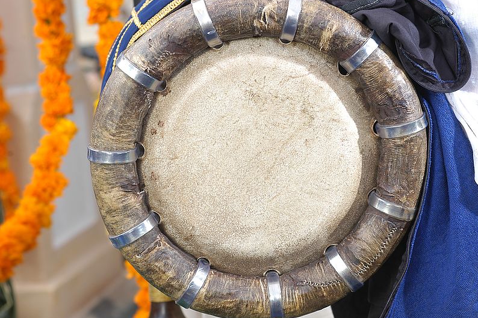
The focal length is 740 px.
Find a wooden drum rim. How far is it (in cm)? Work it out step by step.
Pixel: (165, 64)
Edge pixels: (90, 143), (425, 163)
Apparent size = √((425 − 90)² + (163 − 143)²) = 336 px
Actual size ≈ 27.8 cm
Depth = focal length × actual size / apparent size = 740 × 27.8 / 336 = 61.2 cm
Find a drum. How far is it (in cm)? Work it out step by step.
Pixel: (257, 155)
Edge pixels: (100, 206), (418, 103)
Apparent size = √((418 − 100)² + (206 − 103)²) = 334 px
Actual size ≈ 28.1 cm
Depth = focal length × actual size / apparent size = 740 × 28.1 / 334 = 62.3 cm
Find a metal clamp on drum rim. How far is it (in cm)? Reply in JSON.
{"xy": [206, 21], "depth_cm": 59.0}
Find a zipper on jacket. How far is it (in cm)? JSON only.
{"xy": [411, 231], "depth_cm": 62.8}
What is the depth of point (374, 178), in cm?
63.2
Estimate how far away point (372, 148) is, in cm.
62.7
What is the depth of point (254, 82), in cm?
61.4
